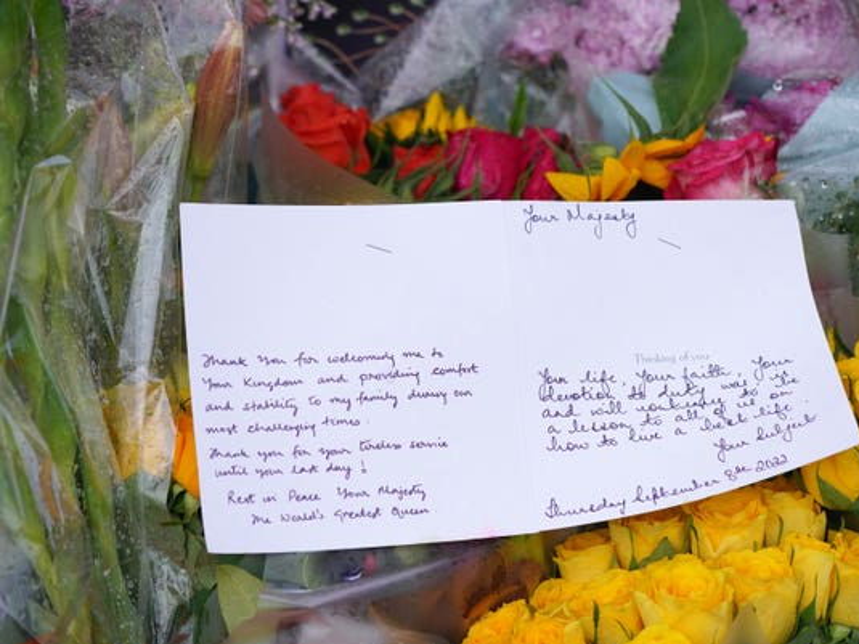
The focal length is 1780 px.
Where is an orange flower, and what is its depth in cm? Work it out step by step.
Pixel: (625, 171)
Edge pixels: (559, 195), (705, 134)
Size in the image = √((705 - 559)² + (195 - 134)²) = 158 px
Physical size ≈ 7.9 cm
Distance from the camera = focal length · physical size / size in the image = 1780 · 7.9 / 158 = 89.0 cm
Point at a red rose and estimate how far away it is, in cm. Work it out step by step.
Pixel: (724, 169)
Edge pixels: (663, 191), (776, 154)
Size in the image = √((776 - 663)² + (191 - 154)²) = 119 px
Physical size ≈ 5.9 cm
Distance from the camera = focal length · physical size / size in the image = 1780 · 5.9 / 119 = 88.3 cm
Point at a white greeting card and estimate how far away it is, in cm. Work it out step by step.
Pixel: (495, 365)
Edge pixels: (191, 379), (827, 350)
Size in the image = √((827 - 191)² + (379 - 350)²) = 637 px
Physical size ≈ 27.0 cm
Distance from the camera = focal length · physical size / size in the image = 1780 · 27.0 / 637 = 75.4 cm
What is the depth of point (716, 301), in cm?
78.7
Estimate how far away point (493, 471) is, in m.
0.741
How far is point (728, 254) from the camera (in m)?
0.796
